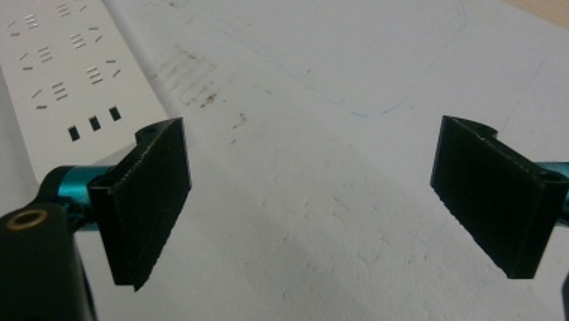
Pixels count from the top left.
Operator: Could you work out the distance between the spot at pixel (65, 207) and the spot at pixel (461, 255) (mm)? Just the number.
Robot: 202
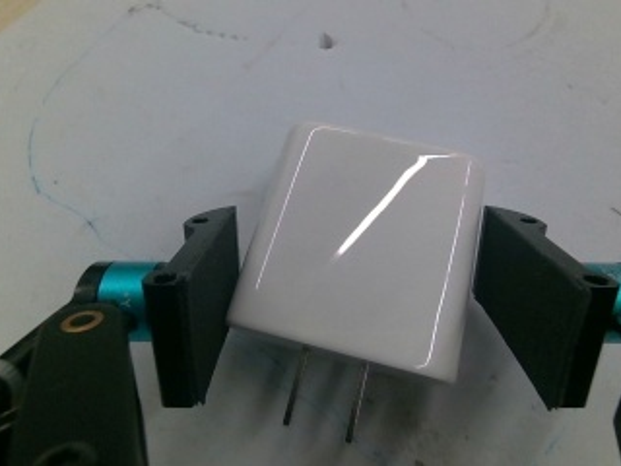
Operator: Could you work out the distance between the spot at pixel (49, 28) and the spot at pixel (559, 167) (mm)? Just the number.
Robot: 175
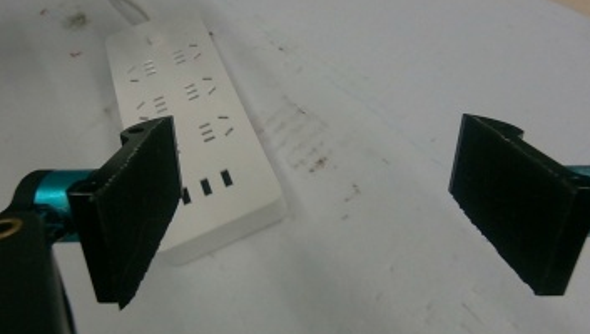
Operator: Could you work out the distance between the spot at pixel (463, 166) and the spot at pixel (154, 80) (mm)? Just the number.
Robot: 246
